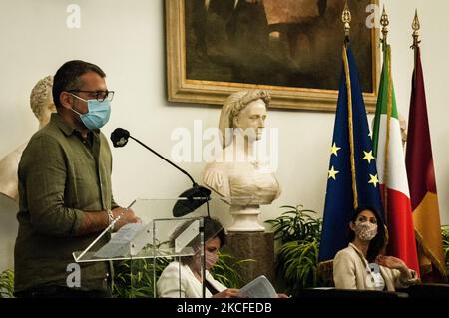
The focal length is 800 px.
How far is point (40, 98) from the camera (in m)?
5.20
